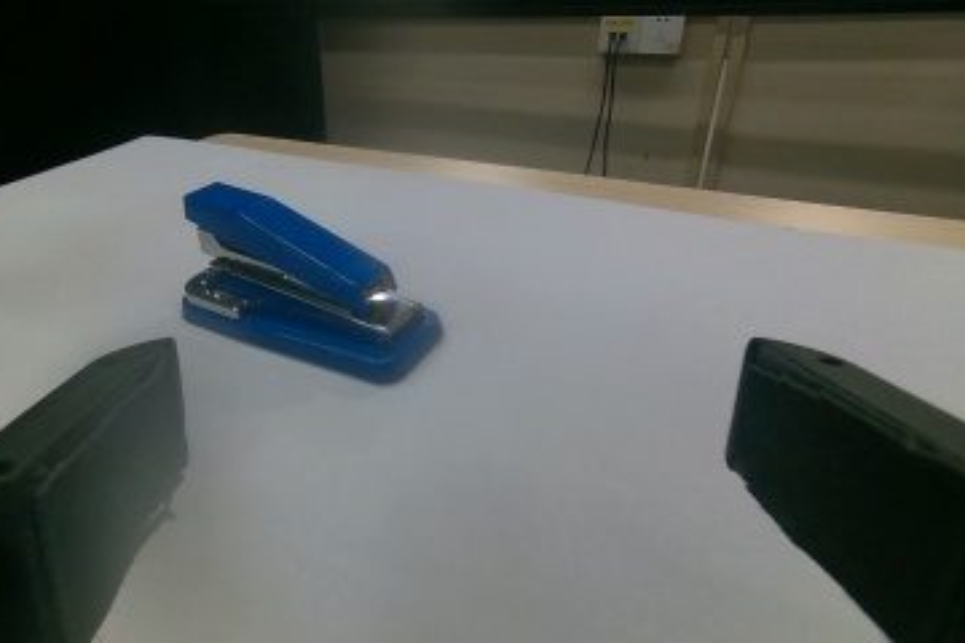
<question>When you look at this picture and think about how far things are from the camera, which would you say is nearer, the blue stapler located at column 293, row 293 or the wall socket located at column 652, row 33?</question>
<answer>The blue stapler.</answer>
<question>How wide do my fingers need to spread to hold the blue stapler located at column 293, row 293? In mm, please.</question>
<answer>58 mm.</answer>
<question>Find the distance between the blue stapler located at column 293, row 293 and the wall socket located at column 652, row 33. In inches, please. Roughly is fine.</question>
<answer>52 in.</answer>
